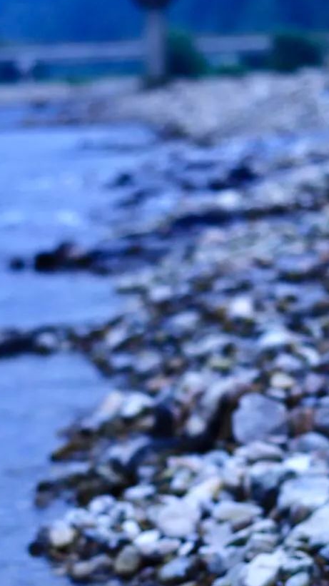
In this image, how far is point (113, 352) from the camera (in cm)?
1024

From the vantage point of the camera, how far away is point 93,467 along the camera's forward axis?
7334 mm

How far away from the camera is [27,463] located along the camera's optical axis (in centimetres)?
786

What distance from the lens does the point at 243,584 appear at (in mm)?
5357

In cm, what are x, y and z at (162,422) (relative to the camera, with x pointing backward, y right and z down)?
(-747, -1, 69)

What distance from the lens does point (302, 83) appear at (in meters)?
38.1

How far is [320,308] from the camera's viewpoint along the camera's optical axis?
9.35m

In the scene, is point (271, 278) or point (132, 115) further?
point (132, 115)

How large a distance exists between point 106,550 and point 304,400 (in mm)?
1647

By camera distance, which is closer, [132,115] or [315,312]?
[315,312]

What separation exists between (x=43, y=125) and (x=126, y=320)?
36.9 metres

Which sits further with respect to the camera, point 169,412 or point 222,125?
point 222,125

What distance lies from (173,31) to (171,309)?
5919 cm

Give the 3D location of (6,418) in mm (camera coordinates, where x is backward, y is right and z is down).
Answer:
(-8912, -1000, 793)

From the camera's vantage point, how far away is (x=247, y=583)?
5327 millimetres

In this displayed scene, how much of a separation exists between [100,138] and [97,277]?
78.2ft

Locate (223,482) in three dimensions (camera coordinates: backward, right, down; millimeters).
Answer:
(-6399, 268, 863)

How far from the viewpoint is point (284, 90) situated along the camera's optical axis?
3755cm

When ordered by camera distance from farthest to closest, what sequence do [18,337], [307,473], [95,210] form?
1. [95,210]
2. [18,337]
3. [307,473]

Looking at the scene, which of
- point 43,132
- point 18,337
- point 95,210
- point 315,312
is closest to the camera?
point 315,312

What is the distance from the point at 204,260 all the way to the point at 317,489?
7.00 metres

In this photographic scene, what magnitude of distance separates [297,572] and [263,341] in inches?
134

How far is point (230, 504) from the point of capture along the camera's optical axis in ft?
20.1
